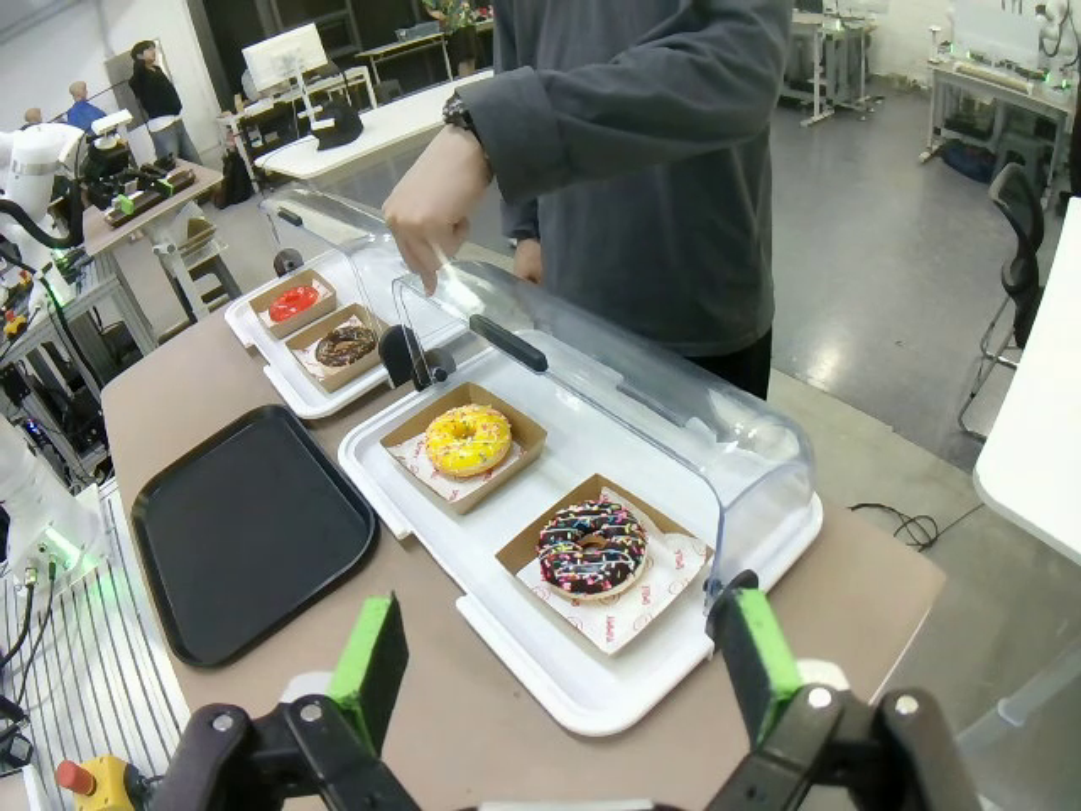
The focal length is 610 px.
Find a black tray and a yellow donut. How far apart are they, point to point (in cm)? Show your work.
Black tray: at (249, 527), depth ~ 63.5 cm
Yellow donut: at (467, 438), depth ~ 64.0 cm
Gap in the image plane ~ 27.6 cm
Depth gap = 64.0 - 63.5 = 0.5 cm
Distance = sqrt(gap in the image plane**2 + depth gap**2) = sqrt(27.6**2 + 0.5**2) = 27.6 cm
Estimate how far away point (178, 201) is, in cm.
184.2
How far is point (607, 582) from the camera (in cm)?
48.2
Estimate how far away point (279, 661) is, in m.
0.504
